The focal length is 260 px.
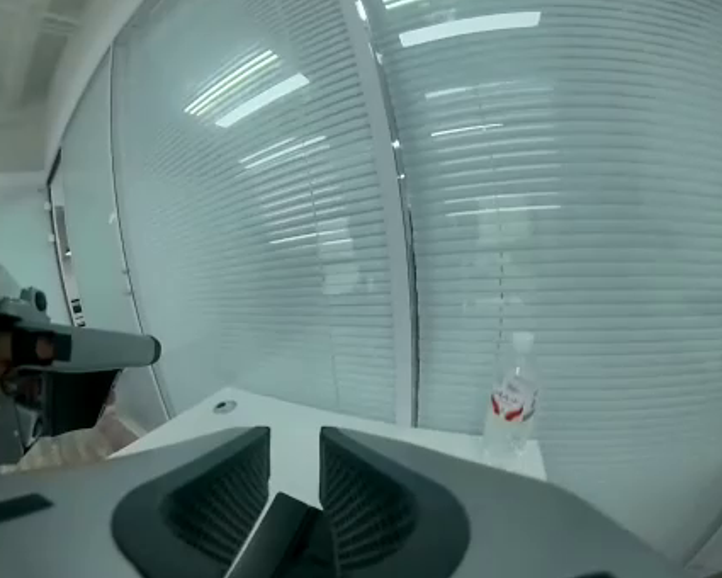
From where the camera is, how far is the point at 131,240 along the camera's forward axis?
2.515ft

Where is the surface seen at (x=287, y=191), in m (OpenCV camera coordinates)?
(-0.153, -0.217, 0.530)

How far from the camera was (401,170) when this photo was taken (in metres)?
0.44

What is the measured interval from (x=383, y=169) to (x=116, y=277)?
1245 mm

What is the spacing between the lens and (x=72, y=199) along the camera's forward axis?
960 mm

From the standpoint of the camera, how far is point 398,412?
50.4 centimetres

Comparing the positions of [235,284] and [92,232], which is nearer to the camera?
[235,284]

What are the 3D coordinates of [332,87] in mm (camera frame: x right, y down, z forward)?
(-40, -409, 453)

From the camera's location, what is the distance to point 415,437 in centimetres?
46.9

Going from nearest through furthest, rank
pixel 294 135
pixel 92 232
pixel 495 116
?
pixel 495 116
pixel 294 135
pixel 92 232

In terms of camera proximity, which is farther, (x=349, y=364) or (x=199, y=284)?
(x=199, y=284)

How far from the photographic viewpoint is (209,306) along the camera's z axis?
26.63 inches

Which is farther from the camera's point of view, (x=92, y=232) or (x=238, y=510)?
(x=92, y=232)

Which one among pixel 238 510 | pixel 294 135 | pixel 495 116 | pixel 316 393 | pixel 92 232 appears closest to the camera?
pixel 238 510

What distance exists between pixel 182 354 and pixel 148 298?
0.28 metres

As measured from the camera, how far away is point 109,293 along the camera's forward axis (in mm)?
917

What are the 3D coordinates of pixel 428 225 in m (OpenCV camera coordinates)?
(0.123, -0.113, 0.462)

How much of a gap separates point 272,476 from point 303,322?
1.100 feet

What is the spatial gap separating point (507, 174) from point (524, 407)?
0.36 m

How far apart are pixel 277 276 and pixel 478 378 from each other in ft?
1.58

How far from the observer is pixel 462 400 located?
494 mm

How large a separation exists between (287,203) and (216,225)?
0.24 meters

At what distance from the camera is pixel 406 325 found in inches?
18.45
